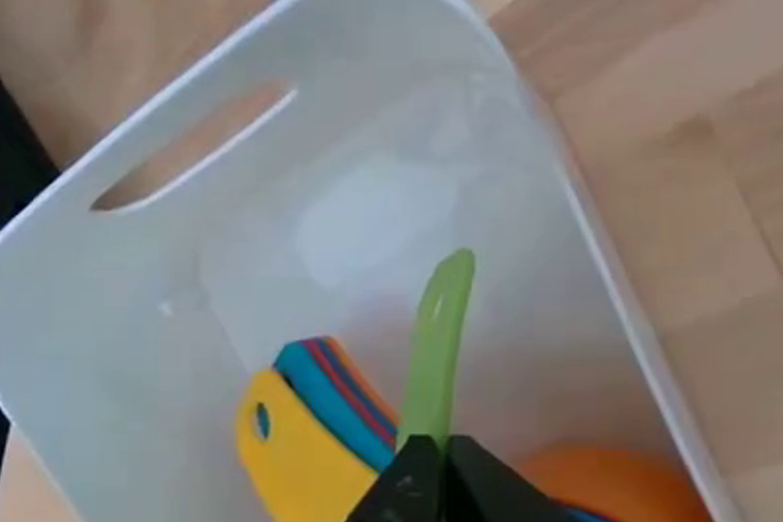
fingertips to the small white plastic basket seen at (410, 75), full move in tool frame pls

left: 0.3 centimetres / up: 6.8 centimetres / forward: 9.4 centimetres

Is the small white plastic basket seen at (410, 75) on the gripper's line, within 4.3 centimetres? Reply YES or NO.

NO

